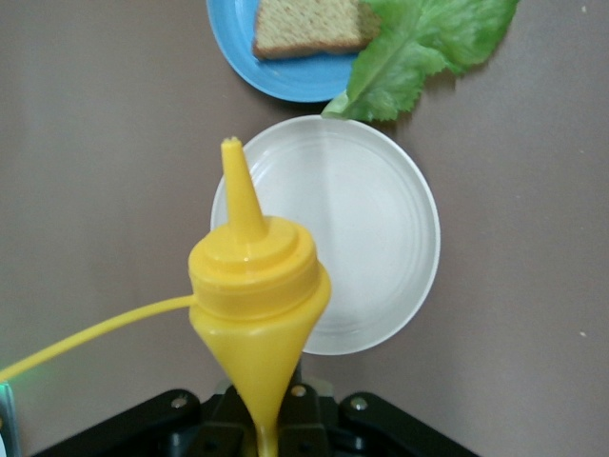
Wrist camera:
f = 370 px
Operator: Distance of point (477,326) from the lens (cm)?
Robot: Approximately 29.4 cm.
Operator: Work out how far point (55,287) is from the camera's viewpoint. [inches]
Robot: Approximately 18.3 in.
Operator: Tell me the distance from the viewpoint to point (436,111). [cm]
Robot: Approximately 28.6 cm.
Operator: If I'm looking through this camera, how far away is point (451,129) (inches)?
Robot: Approximately 11.2 in.
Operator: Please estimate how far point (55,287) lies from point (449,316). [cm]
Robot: Approximately 46.7 cm.
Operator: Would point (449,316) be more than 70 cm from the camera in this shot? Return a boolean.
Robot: False
